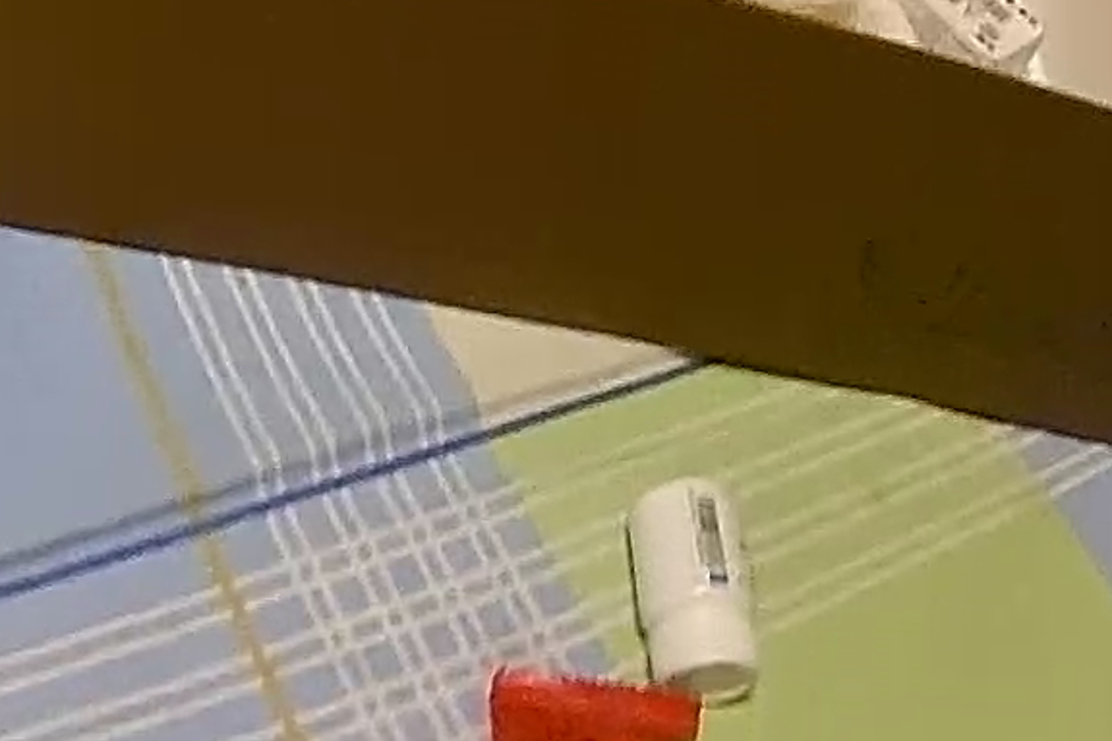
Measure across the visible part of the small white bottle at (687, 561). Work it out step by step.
Physical size: about 5.3 cm
Endpoints: (675, 479), (709, 705)
Size in pixels = sqrt((709 - 675)^2 + (705 - 479)^2) = 229 px
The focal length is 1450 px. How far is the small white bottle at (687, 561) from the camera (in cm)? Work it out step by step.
Depth = focal length * physical size / size in pixels = 1450 * 5.3 / 229 = 33.6 cm
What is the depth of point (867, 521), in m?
0.369
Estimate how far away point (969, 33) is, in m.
0.430
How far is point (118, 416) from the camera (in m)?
0.351
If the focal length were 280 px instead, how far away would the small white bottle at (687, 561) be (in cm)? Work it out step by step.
Depth = focal length * physical size / size in pixels = 280 * 5.3 / 229 = 6.5 cm
